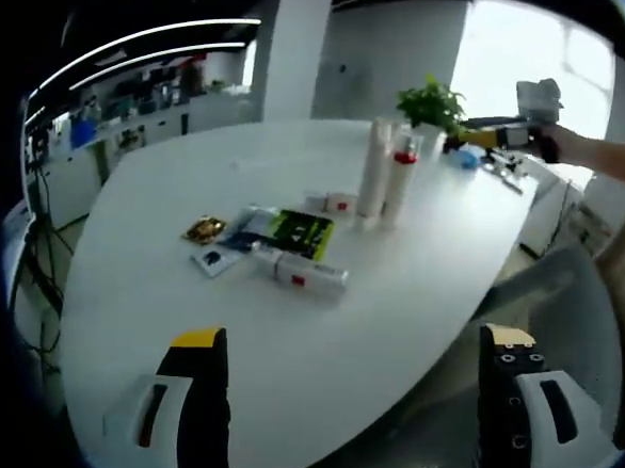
**Question:** Range to the spot at (477,320), in meters?
**Answer:** Roughly 0.230 metres.

**Question:** If you measured from the camera, would the spot at (332,111) or the spot at (300,246) be closer?
**Answer:** The spot at (300,246) is nearer.

**Question:** Estimate how far from the lens the spot at (204,216) is. (in meters)
**Answer:** Around 0.370 metres.

**Question:** depth of the spot at (247,154)
(in meters)
**Answer:** The spot at (247,154) sits about 0.634 metres away.

